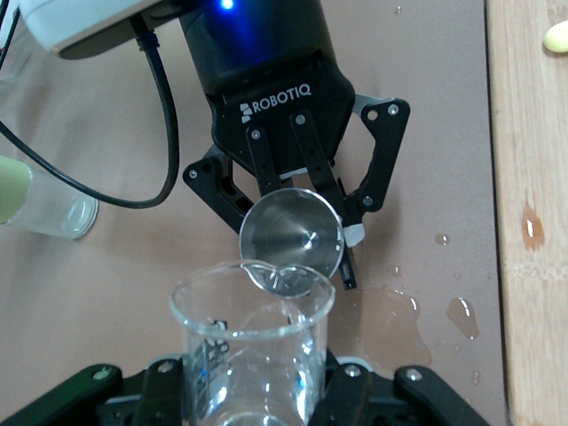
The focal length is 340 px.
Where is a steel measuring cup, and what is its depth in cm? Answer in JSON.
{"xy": [292, 234], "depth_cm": 17.0}
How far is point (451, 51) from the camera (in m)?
0.290
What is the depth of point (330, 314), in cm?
27.3
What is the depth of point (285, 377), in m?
0.112
